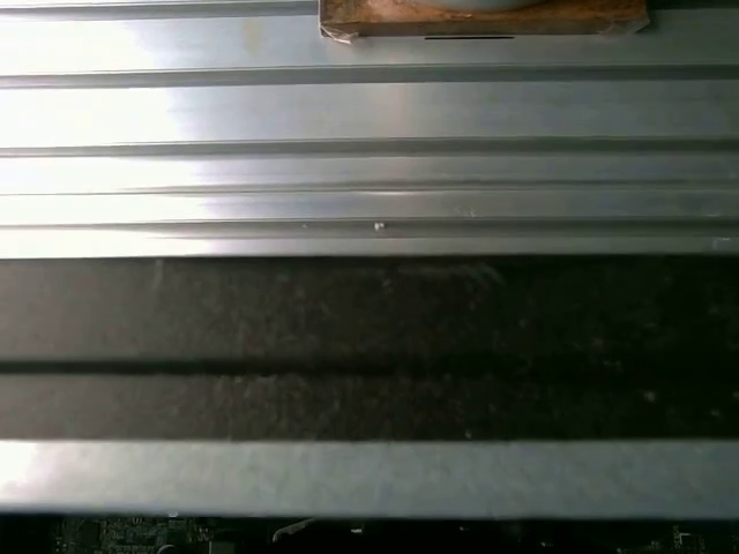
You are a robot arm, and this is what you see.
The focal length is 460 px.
**Camera distance of the ribbed table seen at <370, 115>?**
0.224 m

**What's the camera's distance to the spot at <326, 241>?**
0.218 m

**Looking at this photo, what's the depth of the spot at <434, 171>?**
0.220 m

**How far does the ribbed table seen at <370, 115> sit from the spot at <434, 171>?**
0.042 m

**How far away from the viewer does the spot at <499, 201> sit?**
0.217 m

**Judging from the image, how far is the spot at <326, 241> from the spot at <499, 201>?**
0.085 m

